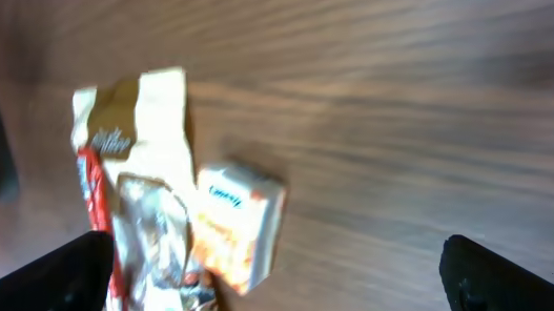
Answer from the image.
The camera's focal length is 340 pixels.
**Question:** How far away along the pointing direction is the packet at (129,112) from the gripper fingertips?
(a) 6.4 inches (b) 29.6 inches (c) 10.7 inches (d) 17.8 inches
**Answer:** (a) 6.4 inches

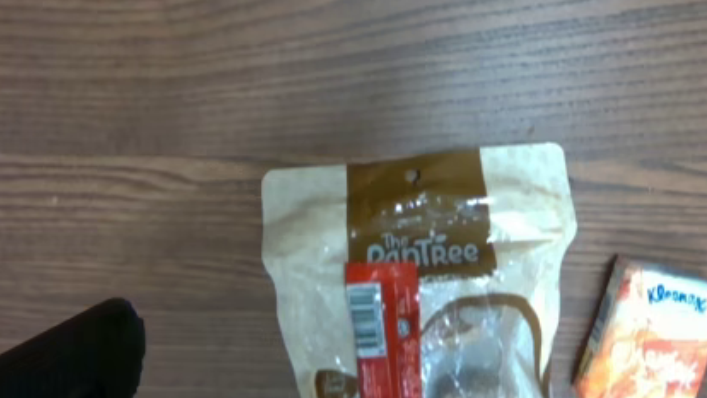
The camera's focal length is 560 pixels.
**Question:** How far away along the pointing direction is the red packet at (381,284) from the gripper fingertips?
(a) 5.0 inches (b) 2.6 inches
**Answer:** (a) 5.0 inches

